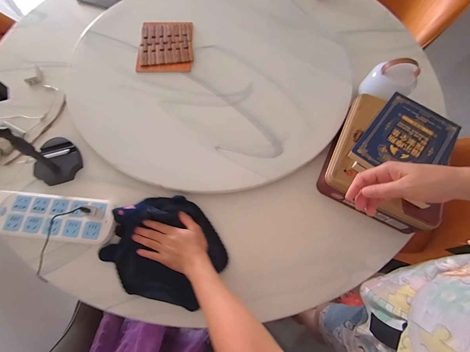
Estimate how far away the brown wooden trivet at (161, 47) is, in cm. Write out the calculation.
Edge pixels: (138, 48), (193, 48)
Actual size ~ 15.9 cm
Size in the image = 193 - 138 = 55 px
Focal length ~ 230 px
Distance from the camera = focal length * actual size / size in the image = 230 * 15.9 / 55 = 66.5 cm
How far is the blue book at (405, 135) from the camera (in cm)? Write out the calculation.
Edge pixels: (370, 122), (447, 165)
Actual size ~ 17.9 cm
Size in the image = sqrt((447 - 370)**2 + (165 - 122)**2) = 88 px
Distance from the camera = focal length * actual size / size in the image = 230 * 17.9 / 88 = 46.8 cm
